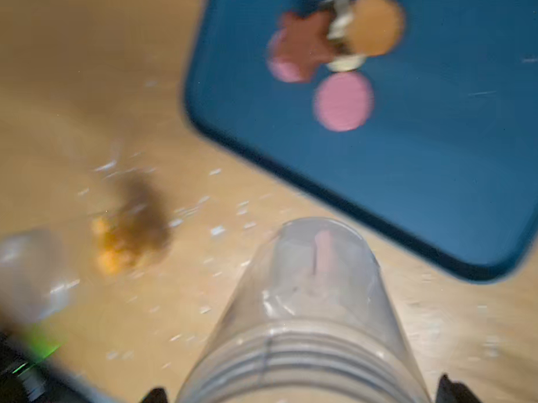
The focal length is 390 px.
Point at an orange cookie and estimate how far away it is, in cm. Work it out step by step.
Pixel: (375, 32)
Endpoints: (352, 20), (403, 31)
Size in pixels = √((403 - 352)² + (31 - 20)²) = 52 px
Actual size ≈ 3.8 cm
Distance from the camera = focal length · actual size / size in pixels = 390 · 3.8 / 52 = 28.5 cm
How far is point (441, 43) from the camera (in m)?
0.28
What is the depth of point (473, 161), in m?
0.28
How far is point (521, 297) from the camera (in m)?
0.28
